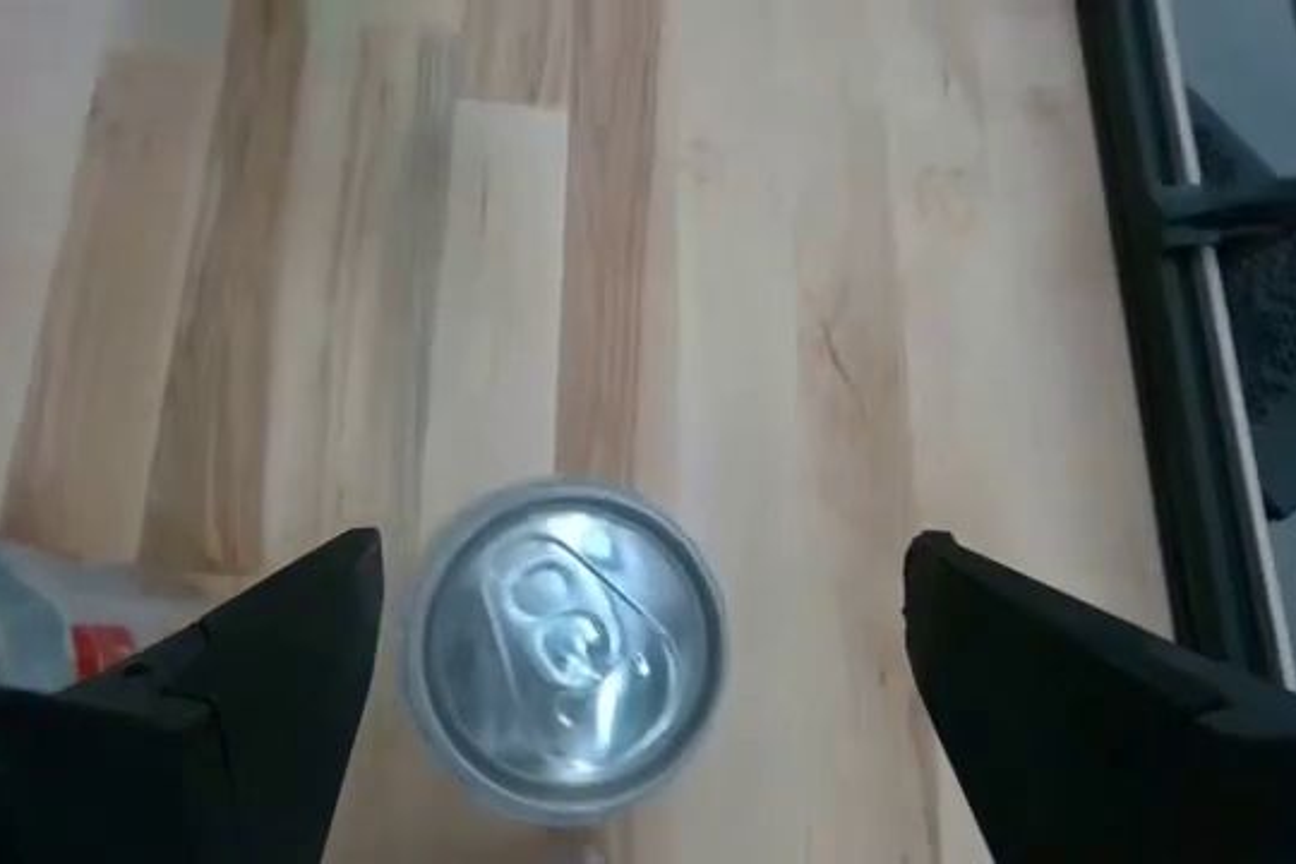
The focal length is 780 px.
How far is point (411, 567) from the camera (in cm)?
25.1
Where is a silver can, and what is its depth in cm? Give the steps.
Position in the image: (570, 615)
Edges: (532, 820), (598, 486)
Size in pixels = √((598 − 532)² + (820 − 486)²) = 340 px
Physical size ≈ 5.6 cm
Distance from the camera = focal length × physical size ÷ size in pixels = 780 × 5.6 ÷ 340 = 12.8 cm
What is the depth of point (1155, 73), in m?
0.319
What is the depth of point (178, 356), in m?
0.261
